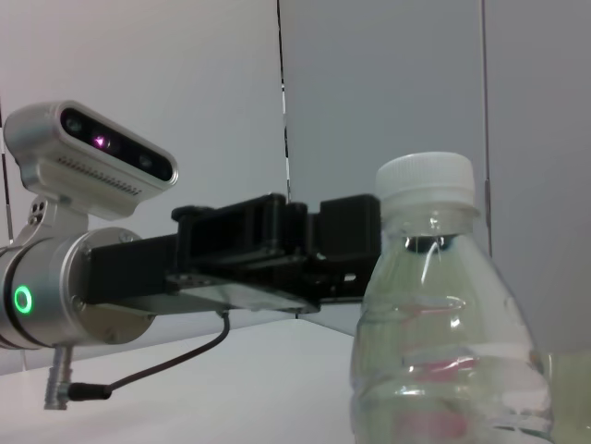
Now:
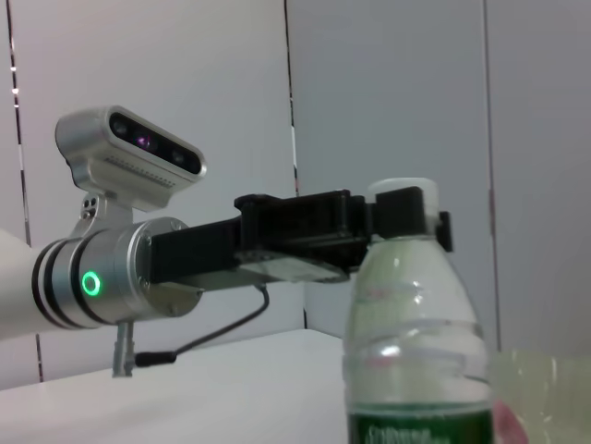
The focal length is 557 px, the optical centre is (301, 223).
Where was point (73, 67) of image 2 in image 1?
[56, 48]
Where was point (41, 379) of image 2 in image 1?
[25, 367]
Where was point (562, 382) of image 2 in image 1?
[556, 382]
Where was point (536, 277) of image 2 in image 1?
[530, 273]
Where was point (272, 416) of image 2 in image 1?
[258, 413]
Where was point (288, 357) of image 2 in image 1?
[277, 349]
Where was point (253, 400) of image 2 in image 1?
[239, 396]
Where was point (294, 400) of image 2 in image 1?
[280, 396]
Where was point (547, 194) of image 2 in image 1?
[544, 188]
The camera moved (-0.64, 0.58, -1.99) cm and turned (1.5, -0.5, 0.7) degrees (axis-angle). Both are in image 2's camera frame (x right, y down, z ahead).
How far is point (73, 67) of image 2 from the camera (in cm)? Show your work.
In image 1: (56, 48)
Lens distortion: small
With the camera's turn undone = (56, 48) rotated by (-1.5, 0.5, -0.7) degrees = (62, 67)
Parallax in x = 62 − 73 = -11 px
Pixels from centre = 62 − 301 = -239 px
Depth = (focal length × move right − pixels from centre × move ahead) / parallax = (557 × (-0.64) − (-239) × (-1.99)) / (-11) = (-356.48 − 475.61) / (-11) = -832.09 / (-11) = 75.6 cm
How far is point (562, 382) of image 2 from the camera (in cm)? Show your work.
In image 1: (556, 382)
Lens distortion: small
With the camera's turn undone = (556, 382) rotated by (-1.5, 0.5, -0.7) degrees = (566, 395)
Parallax in y = 395 − 382 = 13 px
Pixels from centre = 395 − 223 = 172 px
Depth = (focal length × move down − pixels from centre × move ahead) / parallax = (557 × 0.58 − 172 × (-1.99)) / 13 = (323.06 − (-342.28)) / 13 = 665.34 / 13 = 51.2 cm
